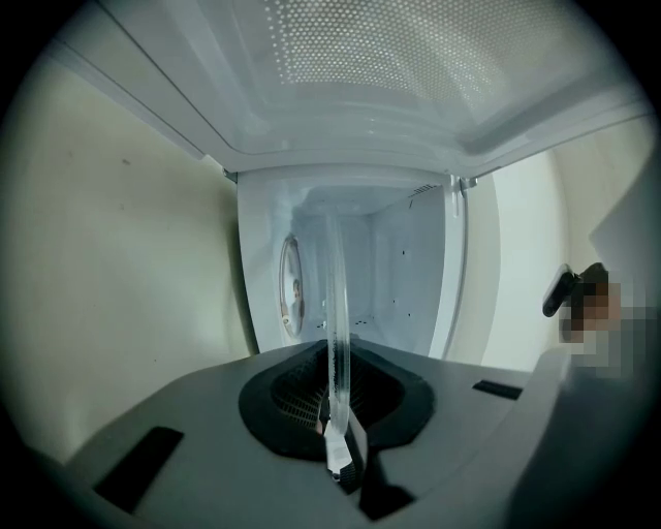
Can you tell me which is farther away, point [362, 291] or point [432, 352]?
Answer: point [362, 291]
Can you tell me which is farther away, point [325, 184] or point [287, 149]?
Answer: point [325, 184]
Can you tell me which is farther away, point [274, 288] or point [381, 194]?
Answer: point [381, 194]
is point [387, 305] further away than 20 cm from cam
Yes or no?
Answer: yes
